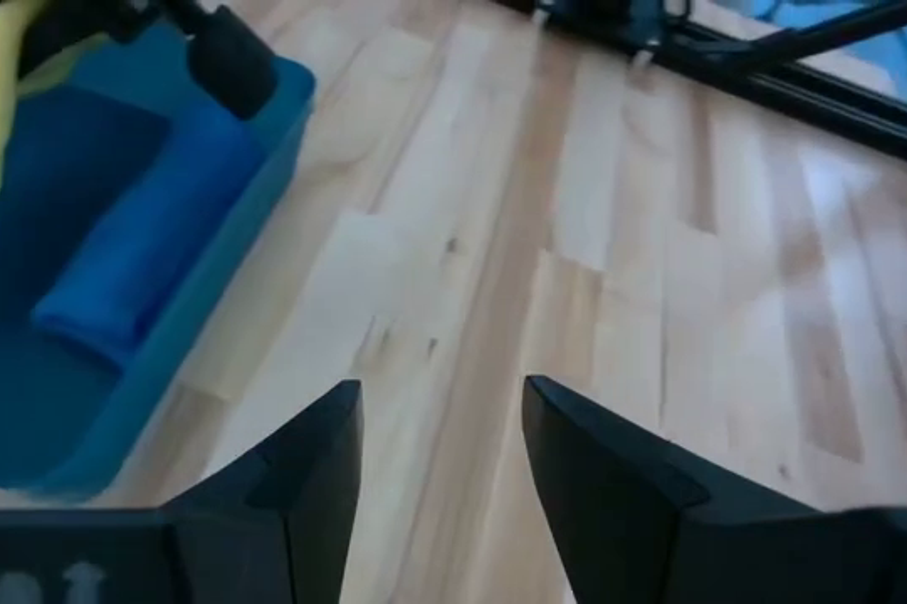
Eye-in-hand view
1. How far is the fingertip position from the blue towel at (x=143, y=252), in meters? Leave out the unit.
0.201
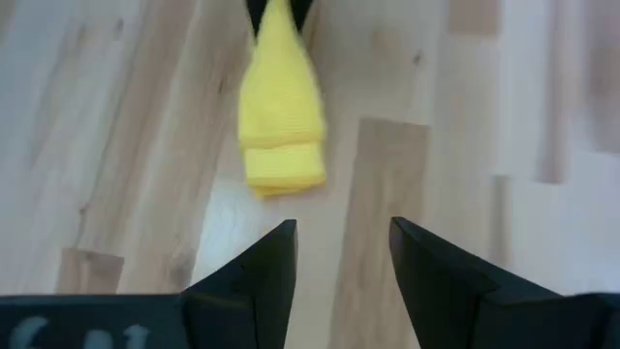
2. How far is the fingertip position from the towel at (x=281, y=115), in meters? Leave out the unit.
0.085
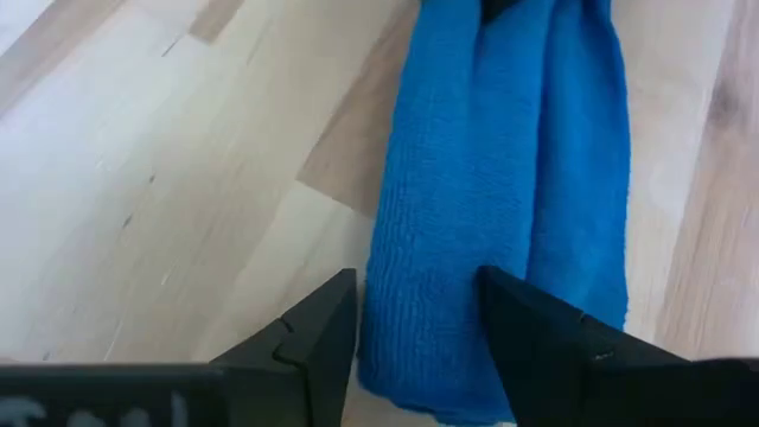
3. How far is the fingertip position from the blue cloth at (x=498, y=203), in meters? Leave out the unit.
0.032
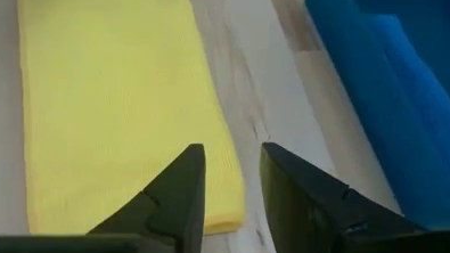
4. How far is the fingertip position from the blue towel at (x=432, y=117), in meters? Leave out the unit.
0.230
